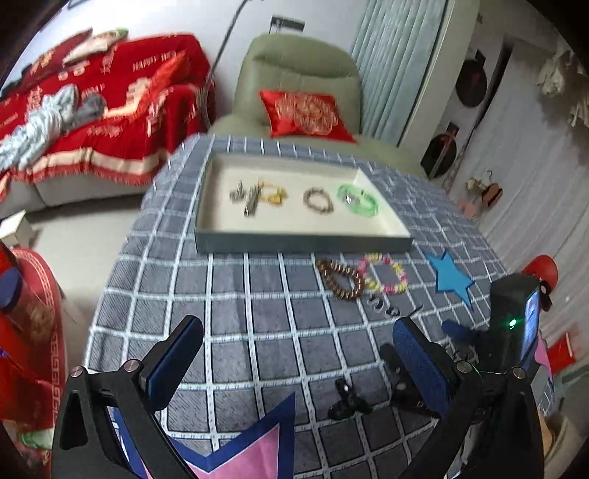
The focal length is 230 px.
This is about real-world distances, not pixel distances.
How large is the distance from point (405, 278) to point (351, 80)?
1.432m

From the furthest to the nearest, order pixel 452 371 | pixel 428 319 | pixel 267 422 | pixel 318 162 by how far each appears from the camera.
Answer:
pixel 318 162, pixel 428 319, pixel 267 422, pixel 452 371

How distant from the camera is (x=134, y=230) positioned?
22.5cm

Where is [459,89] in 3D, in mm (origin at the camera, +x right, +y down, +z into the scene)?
(1388, -1384, 1176)

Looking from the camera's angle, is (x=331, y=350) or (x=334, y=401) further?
(x=331, y=350)

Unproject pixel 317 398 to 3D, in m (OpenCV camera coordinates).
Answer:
(0.016, 0.118, 0.156)

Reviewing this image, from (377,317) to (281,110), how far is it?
3.277ft

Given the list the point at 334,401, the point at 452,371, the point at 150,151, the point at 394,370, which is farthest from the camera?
the point at 150,151

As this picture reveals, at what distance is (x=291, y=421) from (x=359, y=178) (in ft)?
1.388

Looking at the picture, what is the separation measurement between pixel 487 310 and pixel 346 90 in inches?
54.89

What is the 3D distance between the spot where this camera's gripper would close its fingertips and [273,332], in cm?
7.4

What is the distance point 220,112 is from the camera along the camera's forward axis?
1356 millimetres

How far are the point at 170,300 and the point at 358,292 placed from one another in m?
0.193

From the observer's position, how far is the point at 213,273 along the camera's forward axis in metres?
0.220

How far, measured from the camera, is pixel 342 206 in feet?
1.187

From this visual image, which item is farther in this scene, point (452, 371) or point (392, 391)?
point (392, 391)

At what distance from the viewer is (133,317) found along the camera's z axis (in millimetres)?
162

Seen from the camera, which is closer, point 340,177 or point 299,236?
point 299,236

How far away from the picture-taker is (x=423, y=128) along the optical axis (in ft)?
3.762

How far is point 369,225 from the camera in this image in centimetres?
34.4

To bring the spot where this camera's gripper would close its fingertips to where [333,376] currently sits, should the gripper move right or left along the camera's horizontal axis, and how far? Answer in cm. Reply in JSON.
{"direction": "right", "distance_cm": 3.2}

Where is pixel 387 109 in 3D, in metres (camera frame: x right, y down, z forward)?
(0.549, -0.860, 1.102)

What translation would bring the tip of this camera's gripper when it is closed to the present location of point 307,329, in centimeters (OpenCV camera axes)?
(1.0, 3.6, 7.0)

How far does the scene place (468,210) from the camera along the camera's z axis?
6.064 ft

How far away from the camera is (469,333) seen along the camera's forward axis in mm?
191

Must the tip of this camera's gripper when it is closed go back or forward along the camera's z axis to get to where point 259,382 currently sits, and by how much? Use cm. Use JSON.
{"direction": "forward", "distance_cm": 2.7}

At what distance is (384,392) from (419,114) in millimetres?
1485
